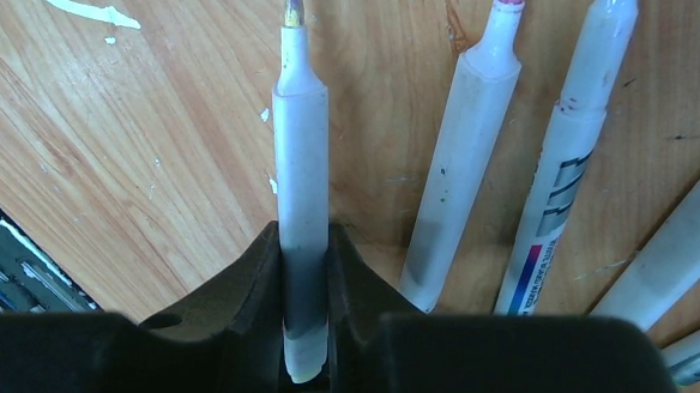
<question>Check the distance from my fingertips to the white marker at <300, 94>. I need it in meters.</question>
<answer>0.062m.</answer>
